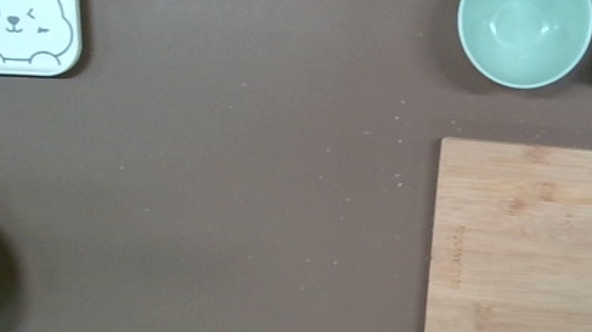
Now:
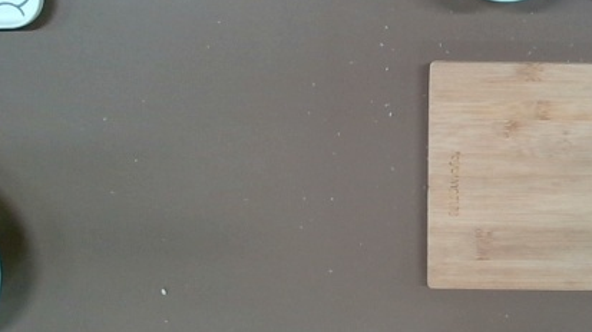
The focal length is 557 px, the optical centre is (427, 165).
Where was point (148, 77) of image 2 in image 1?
[169, 131]
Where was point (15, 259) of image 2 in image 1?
[6, 299]
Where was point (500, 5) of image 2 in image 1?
[513, 90]
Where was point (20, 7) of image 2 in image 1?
[57, 57]
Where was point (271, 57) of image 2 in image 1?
[290, 122]
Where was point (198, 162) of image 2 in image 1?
[207, 216]
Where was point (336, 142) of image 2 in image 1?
[344, 207]
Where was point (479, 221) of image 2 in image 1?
[479, 296]
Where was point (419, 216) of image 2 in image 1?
[419, 287]
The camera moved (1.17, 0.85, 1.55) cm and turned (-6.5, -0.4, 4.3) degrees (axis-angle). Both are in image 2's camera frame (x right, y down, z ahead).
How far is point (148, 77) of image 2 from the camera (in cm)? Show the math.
Same point in image 1: (169, 131)
Lens distortion: small
With the camera's turn undone = (169, 131) rotated by (6.5, 0.4, -4.3) degrees = (167, 87)
Disparity in x = 167 − 148 = 19 px
Pixels from centre = 167 − 427 = -260 px
Depth = (focal length × move right − pixels from centre × move ahead) / disparity = (557 × 1.17 − (-260) × 1.55) / 19 = (651.69 − (-403)) / 19 = 1054.69 / 19 = 55.5 cm
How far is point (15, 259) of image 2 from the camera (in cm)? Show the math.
Same point in image 1: (6, 299)
Lens distortion: too large to triangulate
Estimated depth ≈ 60.2 cm
